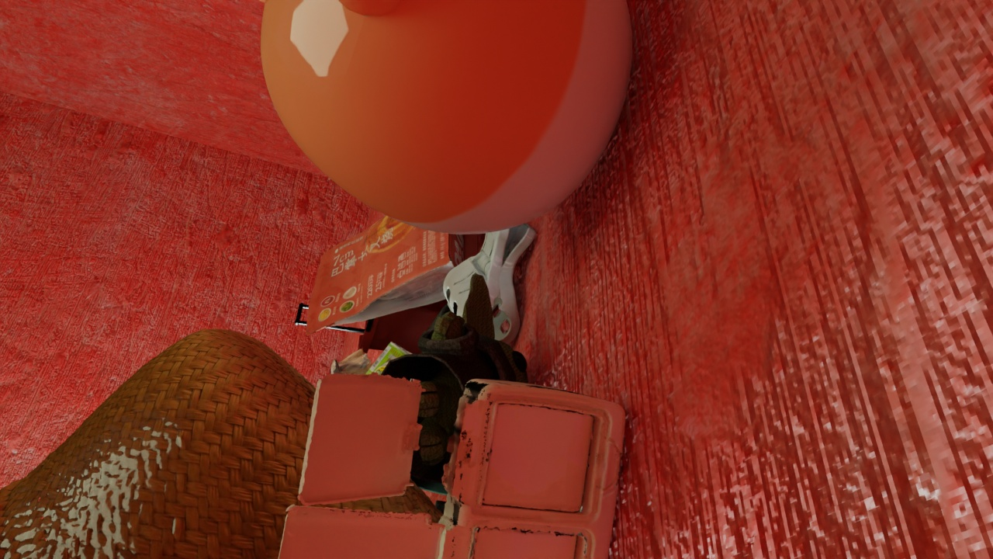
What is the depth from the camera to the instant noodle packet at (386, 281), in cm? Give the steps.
Edges: (312, 289), (465, 249)
True span across the view ≈ 20.0 cm
Span in pixels = √((465 − 312)² + (289 − 249)²) = 158 px
Focal length ≈ 710 px
Depth = focal length × true span / span in pixels = 710 × 20.0 / 158 = 89.9 cm
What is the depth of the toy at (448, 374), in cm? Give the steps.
Edges: (481, 276), (429, 490)
True span across the view ≈ 16.9 cm
Span in pixels = √((481 − 429)² + (490 − 276)²) = 220 px
Depth = focal length × true span / span in pixels = 710 × 16.9 / 220 = 54.5 cm
